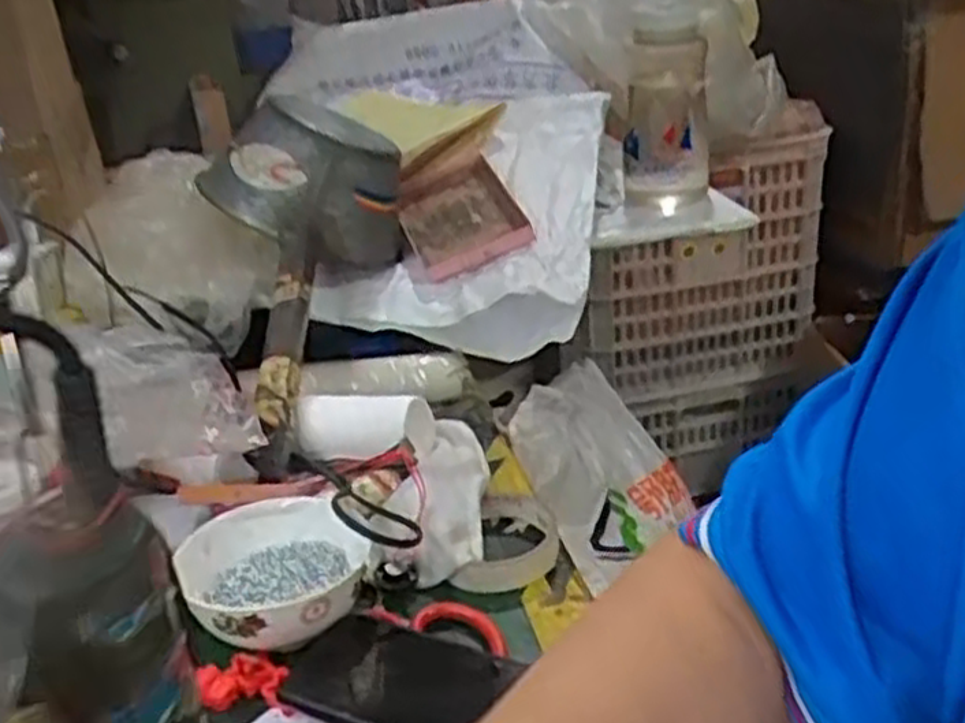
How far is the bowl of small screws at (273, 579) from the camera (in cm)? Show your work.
Edge pixels: (173, 560), (371, 560)
Actual size ≈ 11.7 cm
Apparent size = 371 − 173 = 198 px
Focal length ≈ 990 px
Depth = focal length × actual size / apparent size = 990 × 11.7 / 198 = 58.5 cm
